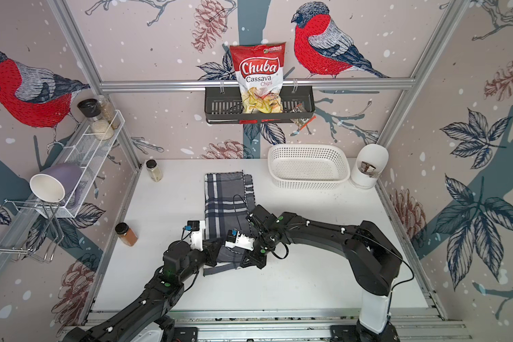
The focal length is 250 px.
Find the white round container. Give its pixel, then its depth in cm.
(370, 161), 106.8 cm
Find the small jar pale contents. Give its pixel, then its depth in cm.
(155, 174), 113.0 cm
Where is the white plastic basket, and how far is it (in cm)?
(290, 166), 121.0 cm
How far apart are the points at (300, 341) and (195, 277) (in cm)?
38.0
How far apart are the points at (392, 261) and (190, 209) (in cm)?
77.0
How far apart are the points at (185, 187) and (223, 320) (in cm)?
57.4
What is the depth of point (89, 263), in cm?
91.0
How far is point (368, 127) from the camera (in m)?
1.16
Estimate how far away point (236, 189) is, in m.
1.13
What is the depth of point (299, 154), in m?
1.23
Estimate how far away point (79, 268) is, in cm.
86.1
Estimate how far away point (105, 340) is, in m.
0.44
